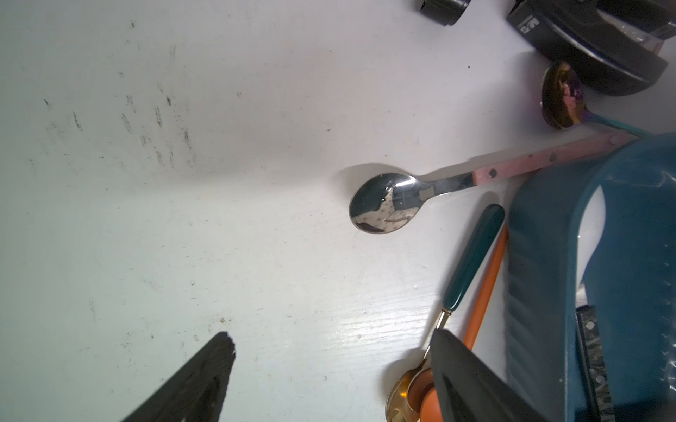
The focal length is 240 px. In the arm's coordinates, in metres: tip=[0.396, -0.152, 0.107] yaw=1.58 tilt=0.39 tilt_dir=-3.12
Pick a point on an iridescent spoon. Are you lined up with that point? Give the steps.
Iridescent spoon: at (567, 112)
Going straight down, the gripper lands at: (335, 265)
Offset right in the picture: about 0.165 m
Offset up in the picture: about 0.108 m
Picture right, in the arm's axes = (cos(yaw), sin(yaw)) = (cos(1.58), sin(1.58)) = (-0.009, 1.000)
Picture up, in the arm's axes = (-sin(yaw), cos(yaw)) = (-1.000, -0.009)
Move = offset right * picture right + offset up * picture up = 0.165 * (-0.009, 1.000) + 0.108 * (-1.000, -0.009) = (-0.109, 0.164) m
New position = tip + move = (0.396, -0.152) + (-0.109, 0.164) = (0.287, 0.012) m
Distance to move = sqrt((-0.109)^2 + 0.164^2) = 0.197 m
Lined up (within 0.02 m)? 0.197 >= 0.02, so no
